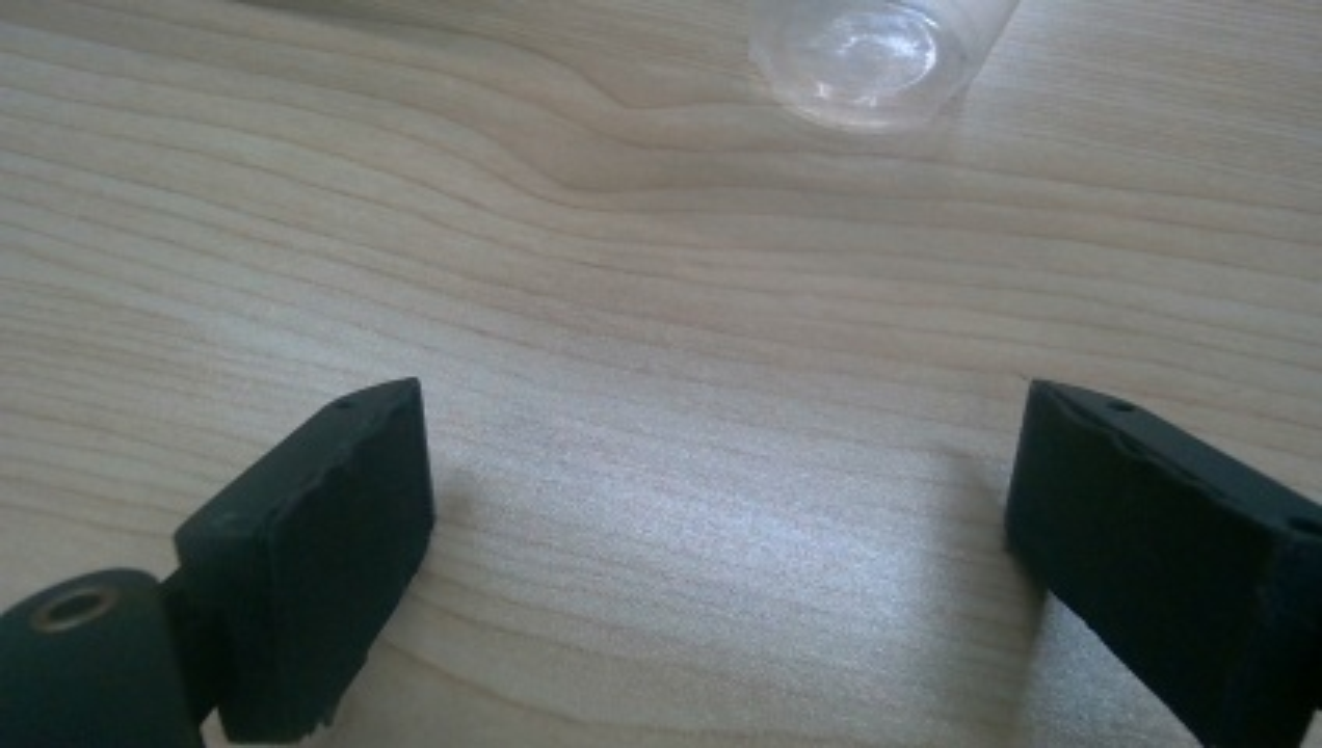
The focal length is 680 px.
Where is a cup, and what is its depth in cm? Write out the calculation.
Position in the image: (865, 63)
Edges: (756, 65), (980, 65)
Size in the image = 980 - 756 = 224 px
True size ≈ 4.8 cm
Distance from the camera = focal length · true size / size in the image = 680 · 4.8 / 224 = 14.6 cm
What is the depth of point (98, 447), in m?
0.11
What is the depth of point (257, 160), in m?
0.14
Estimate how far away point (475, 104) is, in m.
0.14
